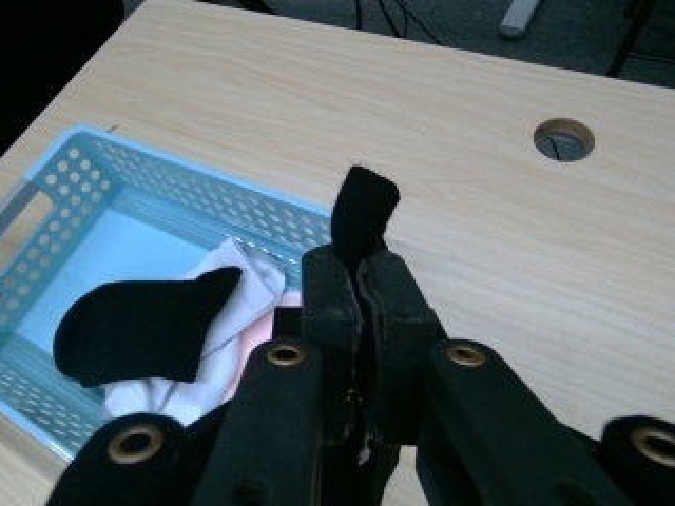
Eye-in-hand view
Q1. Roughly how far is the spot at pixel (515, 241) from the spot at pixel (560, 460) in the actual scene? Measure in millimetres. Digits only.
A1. 345

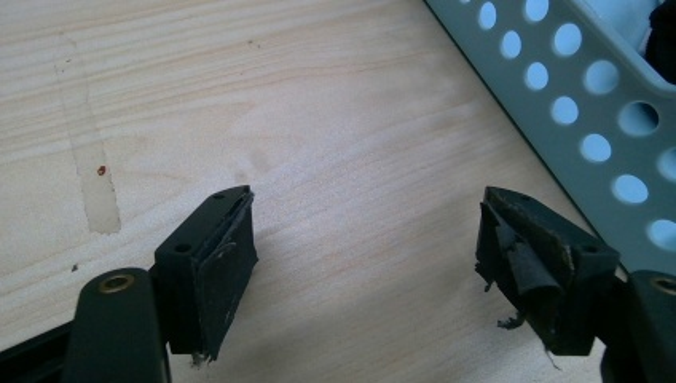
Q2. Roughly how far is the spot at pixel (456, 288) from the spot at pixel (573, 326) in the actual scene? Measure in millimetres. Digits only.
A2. 48

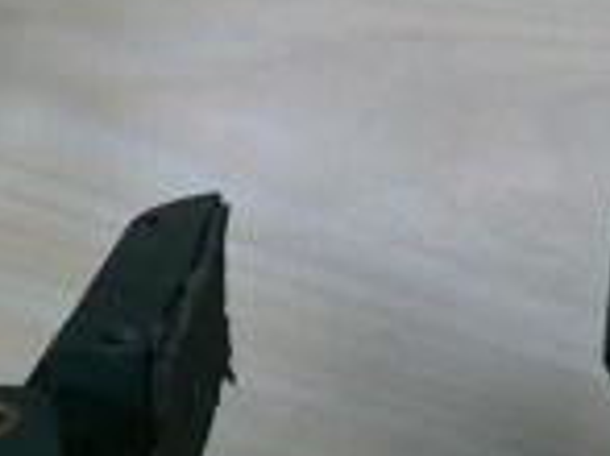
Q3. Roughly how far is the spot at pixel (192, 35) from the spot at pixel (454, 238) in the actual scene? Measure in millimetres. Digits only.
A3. 58

